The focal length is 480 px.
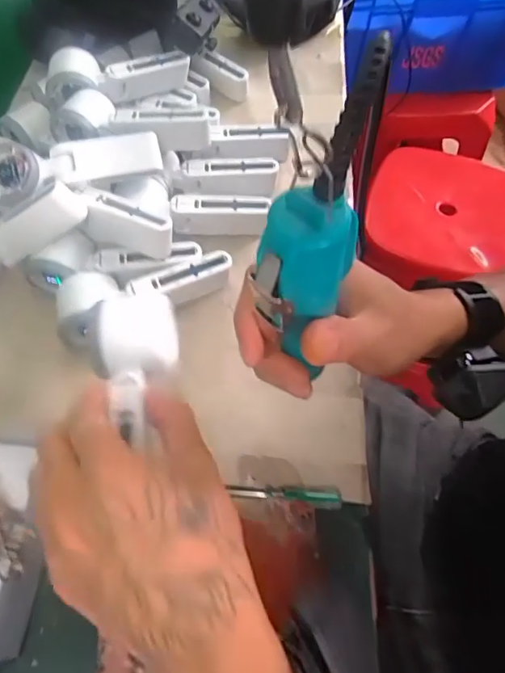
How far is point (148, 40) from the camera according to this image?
0.548 meters

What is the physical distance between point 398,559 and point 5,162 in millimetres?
516

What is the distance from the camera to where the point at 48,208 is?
1.277 feet

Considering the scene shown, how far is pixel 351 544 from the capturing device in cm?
40.1

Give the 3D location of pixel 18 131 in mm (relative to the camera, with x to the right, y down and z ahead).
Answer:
(-264, -230, 484)

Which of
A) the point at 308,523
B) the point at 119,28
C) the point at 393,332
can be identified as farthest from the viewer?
the point at 119,28

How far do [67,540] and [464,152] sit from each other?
108.4 centimetres

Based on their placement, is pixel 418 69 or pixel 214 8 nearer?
pixel 214 8

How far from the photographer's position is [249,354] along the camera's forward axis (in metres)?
0.267

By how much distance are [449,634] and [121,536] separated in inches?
14.53

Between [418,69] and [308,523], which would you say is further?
[418,69]

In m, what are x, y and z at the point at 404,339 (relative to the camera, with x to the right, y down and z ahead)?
(0.084, -0.001, 0.293)

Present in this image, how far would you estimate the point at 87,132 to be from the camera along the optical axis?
1.463 ft

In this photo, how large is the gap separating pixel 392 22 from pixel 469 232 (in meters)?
0.397

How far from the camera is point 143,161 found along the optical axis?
0.430 metres

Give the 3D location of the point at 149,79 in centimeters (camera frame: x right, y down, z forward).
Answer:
(-11.6, -29.0, 49.5)

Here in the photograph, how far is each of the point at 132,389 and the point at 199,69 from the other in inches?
16.88

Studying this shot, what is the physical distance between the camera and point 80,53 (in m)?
0.466

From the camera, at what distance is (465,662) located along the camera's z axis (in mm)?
470

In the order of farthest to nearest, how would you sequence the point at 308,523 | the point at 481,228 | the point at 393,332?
1. the point at 481,228
2. the point at 308,523
3. the point at 393,332

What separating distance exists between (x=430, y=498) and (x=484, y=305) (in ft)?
0.815

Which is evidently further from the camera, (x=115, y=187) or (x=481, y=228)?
(x=481, y=228)

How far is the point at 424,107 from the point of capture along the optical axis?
3.153 ft
